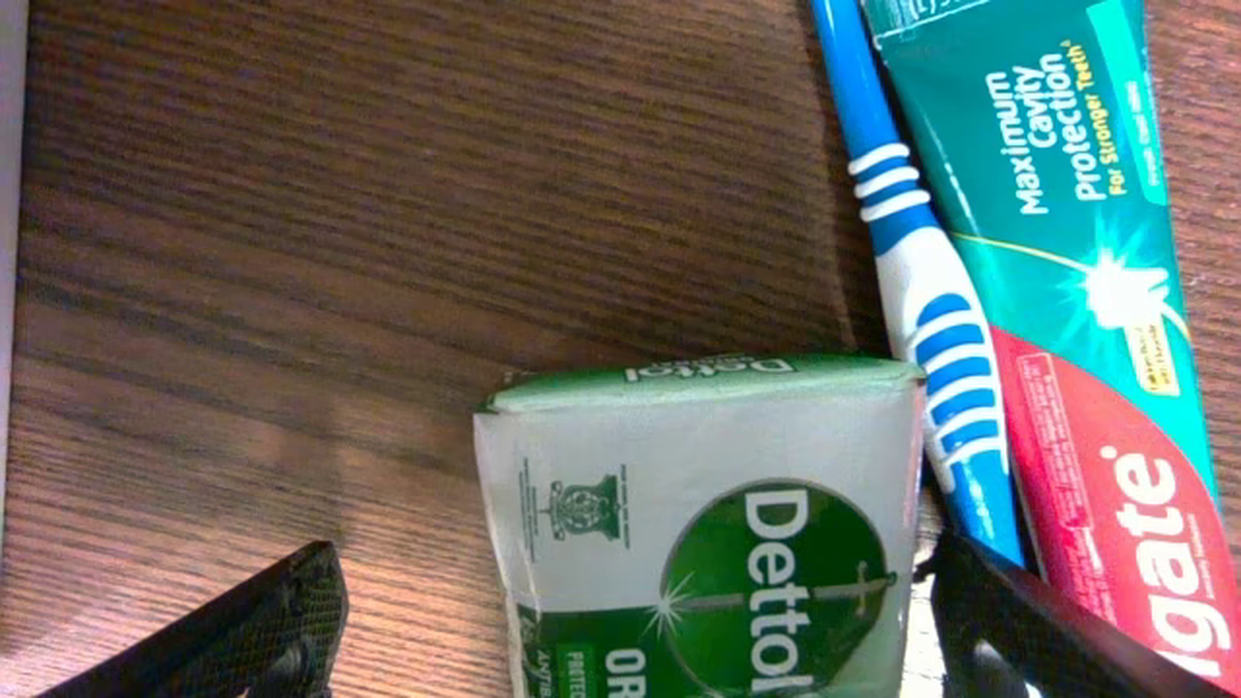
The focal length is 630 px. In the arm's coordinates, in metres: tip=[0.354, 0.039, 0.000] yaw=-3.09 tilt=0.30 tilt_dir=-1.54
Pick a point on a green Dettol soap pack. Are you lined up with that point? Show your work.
Green Dettol soap pack: pixel (700, 483)
Where the gripper would land: (613, 577)
Offset right in the picture ≈ 0.010 m
Offset up in the picture ≈ 0.023 m
Picture right, in the arm's axes = (cos(yaw), sin(yaw)) = (cos(-3.09), sin(-3.09)) = (-0.999, -0.052)
Picture up, in the arm's axes = (-sin(yaw), cos(yaw)) = (0.052, -0.999)
Move = offset right * picture right + offset up * picture up = 0.010 * (-0.999, -0.052) + 0.023 * (0.052, -0.999) = (-0.009, -0.023) m
New position = tip + move = (0.354, 0.039) + (-0.009, -0.023) = (0.345, 0.016) m
Distance to move = sqrt((-0.009)^2 + (-0.023)^2) = 0.025 m
Lined up (within 0.02 m)? 0.025 >= 0.02, so no
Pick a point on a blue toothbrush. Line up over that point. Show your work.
Blue toothbrush: pixel (933, 309)
Where the gripper would land: (613, 577)
Offset right in the picture ≈ 0.045 m
Offset up in the picture ≈ 0.041 m
Picture right, in the arm's axes = (cos(yaw), sin(yaw)) = (cos(-3.09), sin(-3.09)) = (-0.999, -0.052)
Picture up, in the arm's axes = (-sin(yaw), cos(yaw)) = (0.052, -0.999)
Move = offset right * picture right + offset up * picture up = 0.045 * (-0.999, -0.052) + 0.041 * (0.052, -0.999) = (-0.043, -0.043) m
New position = tip + move = (0.354, 0.039) + (-0.043, -0.043) = (0.311, -0.004) m
Distance to move = sqrt((-0.043)^2 + (-0.043)^2) = 0.061 m
Lined up before the move (within 0.02 m)? 0.061 >= 0.02, so no
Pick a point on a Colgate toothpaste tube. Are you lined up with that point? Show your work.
Colgate toothpaste tube: pixel (1018, 74)
Where the gripper would land: (613, 577)
Offset right in the picture ≈ 0.055 m
Offset up in the picture ≈ 0.072 m
Picture right, in the arm's axes = (cos(yaw), sin(yaw)) = (cos(-3.09), sin(-3.09)) = (-0.999, -0.052)
Picture up, in the arm's axes = (-sin(yaw), cos(yaw)) = (0.052, -0.999)
Move = offset right * picture right + offset up * picture up = 0.055 * (-0.999, -0.052) + 0.072 * (0.052, -0.999) = (-0.051, -0.075) m
New position = tip + move = (0.354, 0.039) + (-0.051, -0.075) = (0.303, -0.036) m
Distance to move = sqrt((-0.051)^2 + (-0.075)^2) = 0.091 m
Lined up (within 0.02 m)? 0.091 >= 0.02, so no
